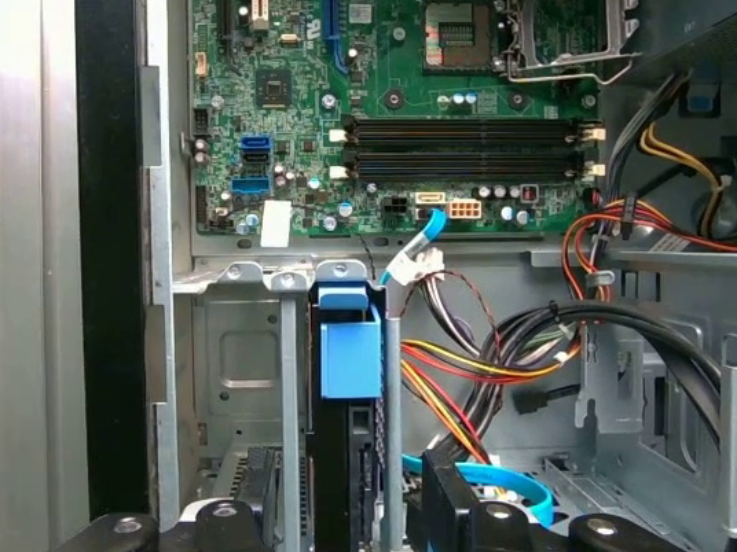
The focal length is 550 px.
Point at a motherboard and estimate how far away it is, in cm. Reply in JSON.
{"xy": [389, 74], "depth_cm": 32.4}
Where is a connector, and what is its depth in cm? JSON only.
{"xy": [462, 210], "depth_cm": 31.9}
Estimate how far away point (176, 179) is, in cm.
29.3
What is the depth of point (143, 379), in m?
0.17
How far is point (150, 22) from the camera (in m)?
0.17
